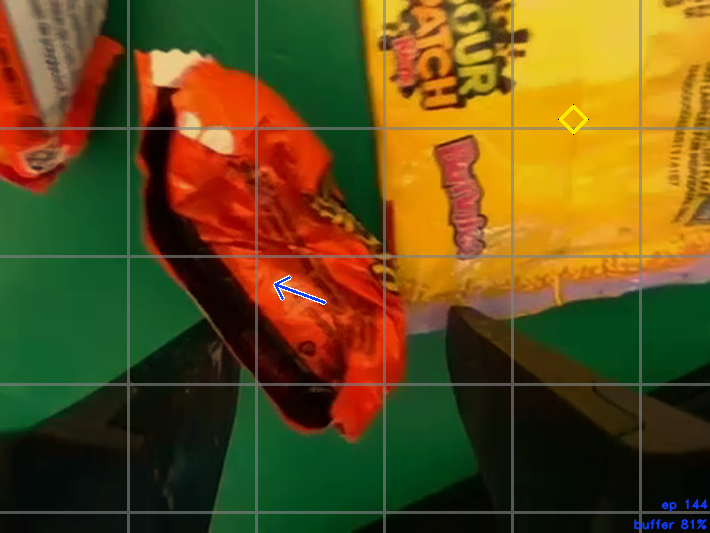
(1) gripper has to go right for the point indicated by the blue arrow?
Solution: No
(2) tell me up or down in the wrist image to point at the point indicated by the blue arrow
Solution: Up
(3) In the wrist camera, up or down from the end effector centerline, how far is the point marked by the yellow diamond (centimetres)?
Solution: Up: 4.4 centimetres
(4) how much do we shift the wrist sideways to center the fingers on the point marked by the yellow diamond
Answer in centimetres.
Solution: Right: 3.9 centimetres
